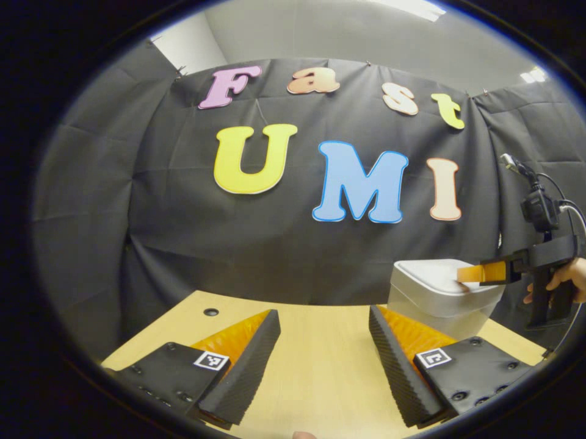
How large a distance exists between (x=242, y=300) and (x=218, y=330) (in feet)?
0.750

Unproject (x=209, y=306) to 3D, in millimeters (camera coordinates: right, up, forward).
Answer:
(-335, -368, 633)

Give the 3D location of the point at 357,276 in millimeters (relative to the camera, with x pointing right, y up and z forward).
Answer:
(242, -249, 688)

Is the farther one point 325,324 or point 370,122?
point 370,122

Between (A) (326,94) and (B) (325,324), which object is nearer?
(B) (325,324)

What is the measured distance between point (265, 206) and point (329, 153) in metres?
0.332

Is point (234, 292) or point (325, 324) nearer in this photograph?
point (325, 324)

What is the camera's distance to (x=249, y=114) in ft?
2.378

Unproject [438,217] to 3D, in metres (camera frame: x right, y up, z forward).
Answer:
(0.606, 0.012, 0.655)

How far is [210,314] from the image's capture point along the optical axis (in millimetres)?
572

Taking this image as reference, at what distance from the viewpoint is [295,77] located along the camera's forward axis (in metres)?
0.712

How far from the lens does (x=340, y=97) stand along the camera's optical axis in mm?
691

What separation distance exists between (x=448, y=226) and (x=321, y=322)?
695 mm

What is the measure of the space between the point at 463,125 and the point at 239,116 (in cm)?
114.9

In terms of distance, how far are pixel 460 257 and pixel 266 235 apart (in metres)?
0.880

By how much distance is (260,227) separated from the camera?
716 millimetres

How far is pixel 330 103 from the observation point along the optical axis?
2.280 ft

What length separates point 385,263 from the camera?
2.219 ft

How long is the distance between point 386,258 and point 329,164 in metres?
0.463

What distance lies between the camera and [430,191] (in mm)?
659

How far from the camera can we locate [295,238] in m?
0.706
